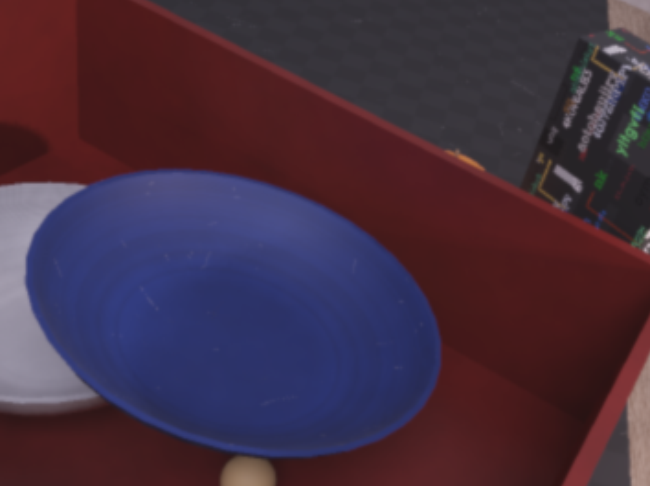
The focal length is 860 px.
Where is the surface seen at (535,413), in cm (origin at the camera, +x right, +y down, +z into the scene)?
(12.1, 9.8, 48.2)

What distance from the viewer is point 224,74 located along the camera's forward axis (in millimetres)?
511

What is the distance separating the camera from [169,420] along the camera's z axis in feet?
1.178

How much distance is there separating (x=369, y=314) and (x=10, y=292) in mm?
195

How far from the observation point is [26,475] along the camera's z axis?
0.400 m

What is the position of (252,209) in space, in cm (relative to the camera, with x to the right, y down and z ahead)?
(-3.9, -1.8, 47.6)

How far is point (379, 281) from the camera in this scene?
0.460 meters

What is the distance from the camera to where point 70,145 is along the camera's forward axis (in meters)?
0.603

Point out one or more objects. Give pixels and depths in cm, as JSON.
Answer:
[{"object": "ball", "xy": [246, 481], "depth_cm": 38.8}, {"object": "bowl", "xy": [232, 314], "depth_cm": 43.7}]

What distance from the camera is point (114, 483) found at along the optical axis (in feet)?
1.325

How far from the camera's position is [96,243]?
423 mm

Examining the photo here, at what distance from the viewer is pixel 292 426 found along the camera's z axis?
385 millimetres

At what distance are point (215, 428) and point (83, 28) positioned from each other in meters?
0.300

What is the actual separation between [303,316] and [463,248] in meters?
0.097
